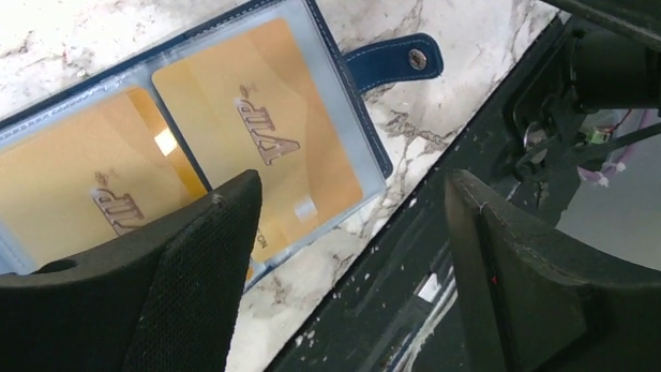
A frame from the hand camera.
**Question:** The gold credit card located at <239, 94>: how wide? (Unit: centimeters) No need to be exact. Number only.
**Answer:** 5

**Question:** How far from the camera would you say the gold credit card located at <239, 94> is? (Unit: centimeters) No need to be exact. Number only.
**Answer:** 18

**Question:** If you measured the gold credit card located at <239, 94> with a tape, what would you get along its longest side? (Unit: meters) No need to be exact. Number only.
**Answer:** 0.08

